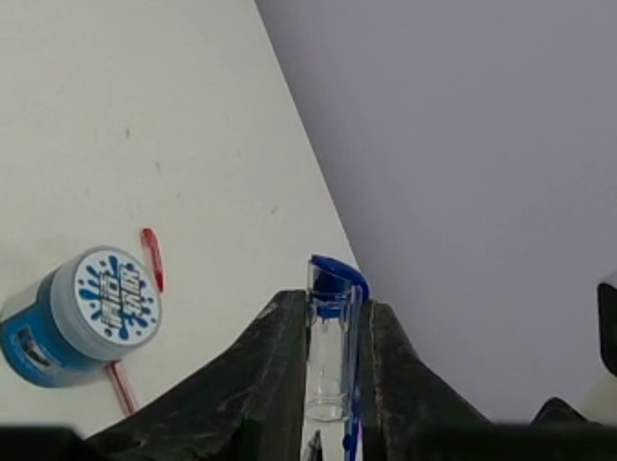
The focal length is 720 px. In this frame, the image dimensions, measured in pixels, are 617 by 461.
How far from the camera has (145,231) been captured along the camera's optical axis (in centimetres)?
56.2

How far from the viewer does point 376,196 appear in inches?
33.30

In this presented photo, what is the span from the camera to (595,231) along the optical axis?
71.2 cm

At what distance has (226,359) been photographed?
0.108m

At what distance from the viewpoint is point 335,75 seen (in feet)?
2.864

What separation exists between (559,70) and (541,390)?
33.7 centimetres

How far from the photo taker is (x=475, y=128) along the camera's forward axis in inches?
30.67

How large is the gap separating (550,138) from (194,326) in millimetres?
418

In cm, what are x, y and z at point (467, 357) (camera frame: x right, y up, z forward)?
(17.8, -14.1, 78.8)

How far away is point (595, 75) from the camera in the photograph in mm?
710

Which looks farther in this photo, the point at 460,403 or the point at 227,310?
the point at 227,310

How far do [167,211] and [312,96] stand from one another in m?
0.355

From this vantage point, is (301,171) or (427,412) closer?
(427,412)

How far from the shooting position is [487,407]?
0.777m

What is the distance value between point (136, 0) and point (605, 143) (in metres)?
0.478

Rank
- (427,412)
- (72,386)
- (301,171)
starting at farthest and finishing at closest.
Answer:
1. (301,171)
2. (72,386)
3. (427,412)

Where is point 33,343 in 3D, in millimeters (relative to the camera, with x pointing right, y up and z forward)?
(-152, -63, 411)

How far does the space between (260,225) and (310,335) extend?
1.799 ft

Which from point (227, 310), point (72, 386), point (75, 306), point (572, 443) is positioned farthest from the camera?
point (227, 310)

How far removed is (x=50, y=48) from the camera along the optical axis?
567 mm

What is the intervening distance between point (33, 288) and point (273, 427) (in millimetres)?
362

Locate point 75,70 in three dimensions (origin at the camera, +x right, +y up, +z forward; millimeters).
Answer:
(-181, 126, 578)

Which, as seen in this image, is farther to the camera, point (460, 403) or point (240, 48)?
point (240, 48)
